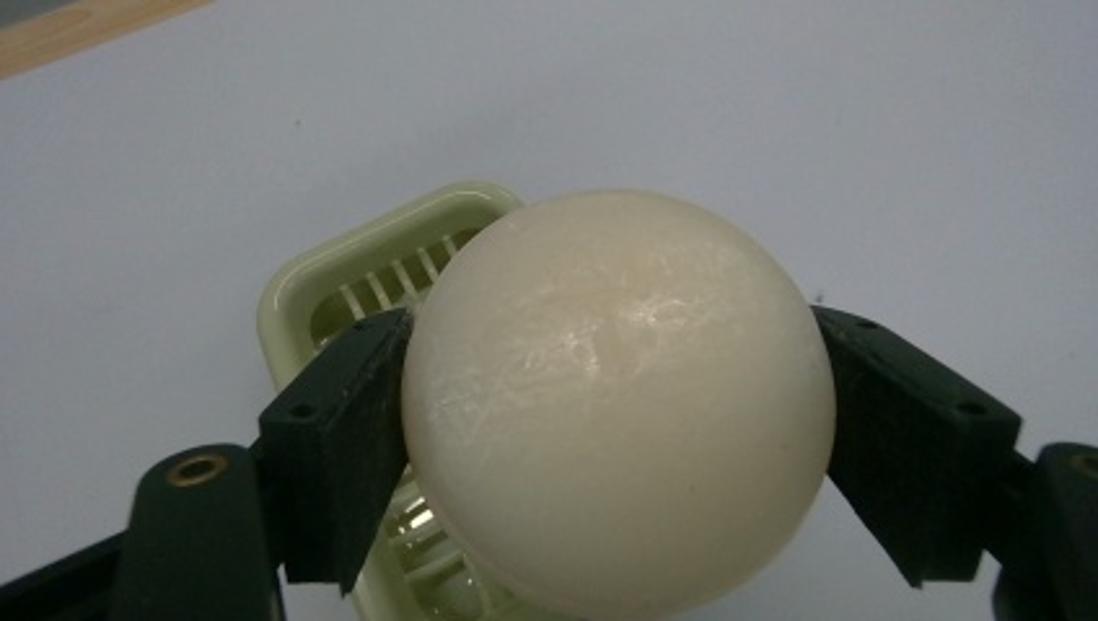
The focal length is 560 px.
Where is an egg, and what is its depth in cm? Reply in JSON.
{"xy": [620, 397], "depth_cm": 7.2}
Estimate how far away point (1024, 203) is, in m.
0.197
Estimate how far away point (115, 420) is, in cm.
18.0
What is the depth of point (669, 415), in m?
0.072
